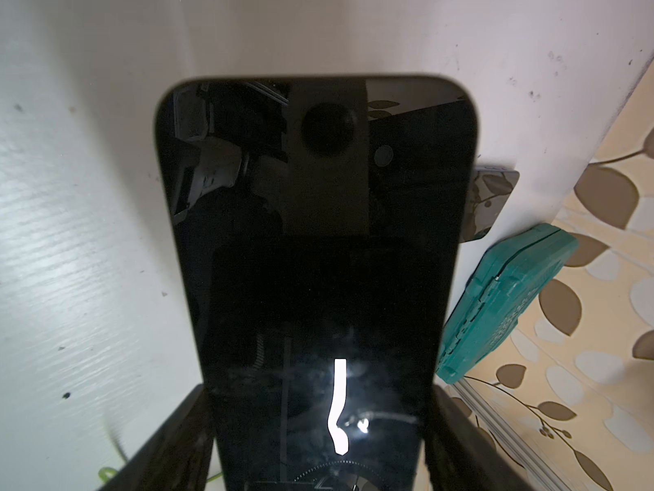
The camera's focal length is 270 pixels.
From where the camera sits, does pixel column 63, row 226 lie nearer than pixel column 54, row 49?
(1) Yes
(2) No
Answer:
2
Compared with pixel column 187, row 213, is pixel column 491, row 286 farther from the camera?
(1) Yes
(2) No
Answer:
1
From where this photo was taken, how far away is pixel column 228, row 381?
(1) 17.9 cm
(2) 37.7 cm
(3) 8.5 cm
(4) 79.4 cm
Answer:
3
Let me know the depth of pixel column 386, row 191.
(1) 6.8 cm
(2) 0.8 cm
(3) 1.7 cm
(4) 3.4 cm
Answer:
1
How far does pixel column 510, row 420 lie from the point of view of this shot?
(1) 372.7 cm
(2) 170.4 cm
(3) 77.9 cm
Answer:
3
Taking depth into account, what's the distance between pixel column 491, row 286 and pixel column 510, row 420?
(1) 98.2 cm
(2) 65.4 cm
Answer:
2
